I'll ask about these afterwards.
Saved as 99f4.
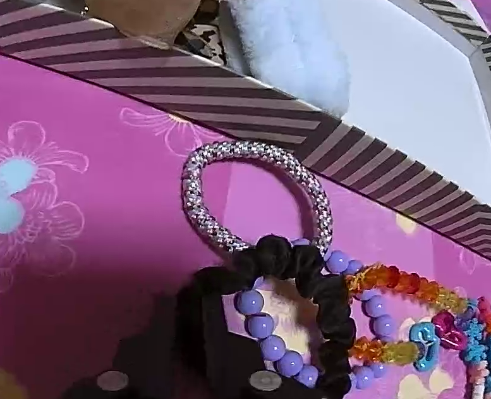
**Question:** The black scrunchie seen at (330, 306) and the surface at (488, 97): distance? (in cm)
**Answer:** Roughly 27.1 cm.

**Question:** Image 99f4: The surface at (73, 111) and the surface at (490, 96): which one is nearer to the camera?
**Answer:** The surface at (73, 111).

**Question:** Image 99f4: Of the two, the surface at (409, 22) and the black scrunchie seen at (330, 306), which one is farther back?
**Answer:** The surface at (409, 22).

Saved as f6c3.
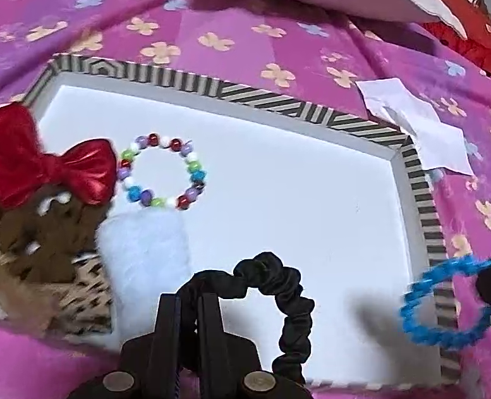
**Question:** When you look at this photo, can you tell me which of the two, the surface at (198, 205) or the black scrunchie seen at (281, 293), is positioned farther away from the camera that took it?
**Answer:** The surface at (198, 205).

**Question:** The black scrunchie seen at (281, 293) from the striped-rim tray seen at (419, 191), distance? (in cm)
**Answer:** Roughly 22.1 cm.

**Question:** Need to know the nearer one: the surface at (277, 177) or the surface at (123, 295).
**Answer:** The surface at (123, 295).

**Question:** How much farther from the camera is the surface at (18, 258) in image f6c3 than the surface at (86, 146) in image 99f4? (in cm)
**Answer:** 3.9 cm.

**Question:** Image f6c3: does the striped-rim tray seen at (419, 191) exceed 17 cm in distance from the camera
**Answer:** Yes.

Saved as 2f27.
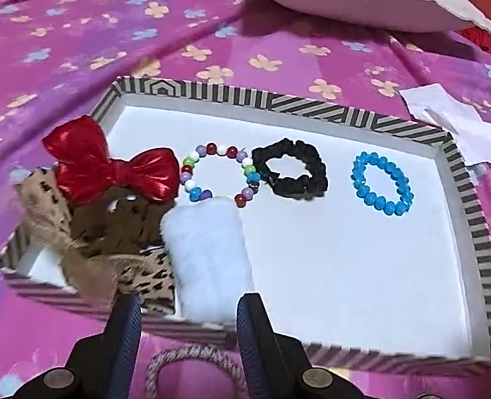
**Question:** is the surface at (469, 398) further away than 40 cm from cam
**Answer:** No.

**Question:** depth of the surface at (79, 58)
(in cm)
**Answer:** Roughly 45.0 cm.

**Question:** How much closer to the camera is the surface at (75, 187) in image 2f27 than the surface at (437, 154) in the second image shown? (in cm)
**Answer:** 13.6 cm.

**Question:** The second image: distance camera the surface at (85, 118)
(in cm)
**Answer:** Roughly 29.8 cm.

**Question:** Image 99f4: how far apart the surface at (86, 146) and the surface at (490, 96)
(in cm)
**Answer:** Roughly 32.1 cm.

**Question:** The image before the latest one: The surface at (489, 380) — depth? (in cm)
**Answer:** Roughly 24.9 cm.

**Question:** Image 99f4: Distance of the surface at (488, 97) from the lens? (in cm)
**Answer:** Roughly 28.6 cm.

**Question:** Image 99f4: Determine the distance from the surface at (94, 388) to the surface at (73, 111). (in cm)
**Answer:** Roughly 11.5 cm.

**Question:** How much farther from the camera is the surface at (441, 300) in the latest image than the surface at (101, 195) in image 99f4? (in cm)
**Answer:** 12.1 cm.

